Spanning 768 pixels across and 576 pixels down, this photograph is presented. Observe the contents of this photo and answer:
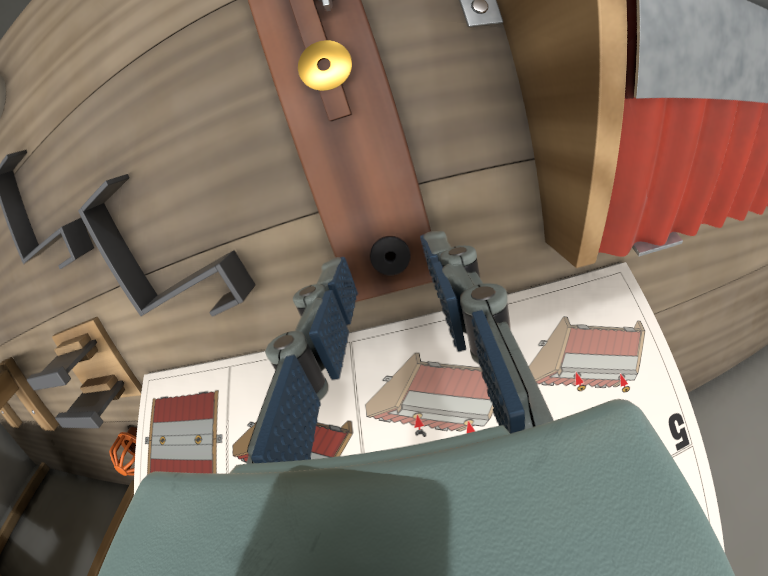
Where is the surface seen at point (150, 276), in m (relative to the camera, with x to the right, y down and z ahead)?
(-0.180, -0.009, 0.221)

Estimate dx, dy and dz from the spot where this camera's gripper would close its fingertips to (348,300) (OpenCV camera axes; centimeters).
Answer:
(-2.0, 0.9, 0.2)

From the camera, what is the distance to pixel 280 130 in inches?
7.08

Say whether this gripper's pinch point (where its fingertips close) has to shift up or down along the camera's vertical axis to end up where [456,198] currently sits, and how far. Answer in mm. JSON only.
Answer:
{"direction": "up", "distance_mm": 51}

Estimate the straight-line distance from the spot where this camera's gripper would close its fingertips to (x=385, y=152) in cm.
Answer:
7.1

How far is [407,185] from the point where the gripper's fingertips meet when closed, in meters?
0.057

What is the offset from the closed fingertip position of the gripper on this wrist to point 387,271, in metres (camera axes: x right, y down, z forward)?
(0.000, -0.007, 0.034)

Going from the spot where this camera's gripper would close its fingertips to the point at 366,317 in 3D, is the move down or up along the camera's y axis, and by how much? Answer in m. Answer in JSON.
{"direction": "down", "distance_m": 0.023}

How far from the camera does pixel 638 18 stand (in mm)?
69

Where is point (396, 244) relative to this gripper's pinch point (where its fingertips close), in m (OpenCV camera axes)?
(0.005, -0.022, 0.027)

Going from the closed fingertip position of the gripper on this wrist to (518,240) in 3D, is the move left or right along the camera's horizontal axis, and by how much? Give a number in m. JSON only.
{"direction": "right", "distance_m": 0.085}

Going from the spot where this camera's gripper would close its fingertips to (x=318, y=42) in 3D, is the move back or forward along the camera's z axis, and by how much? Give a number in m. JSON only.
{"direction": "back", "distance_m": 0.029}

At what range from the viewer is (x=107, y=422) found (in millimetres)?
311

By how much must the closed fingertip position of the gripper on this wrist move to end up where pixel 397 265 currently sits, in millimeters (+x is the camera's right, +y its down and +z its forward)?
(6, -10, 33)

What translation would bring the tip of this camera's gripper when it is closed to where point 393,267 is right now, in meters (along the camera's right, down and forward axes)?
(0.003, -0.009, 0.033)

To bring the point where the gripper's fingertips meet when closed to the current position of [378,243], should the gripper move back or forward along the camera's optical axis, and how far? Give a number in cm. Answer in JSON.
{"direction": "forward", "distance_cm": 2.7}

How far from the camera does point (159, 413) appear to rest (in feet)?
0.769

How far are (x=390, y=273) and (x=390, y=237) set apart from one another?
23 millimetres

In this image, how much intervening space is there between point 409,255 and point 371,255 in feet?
0.073
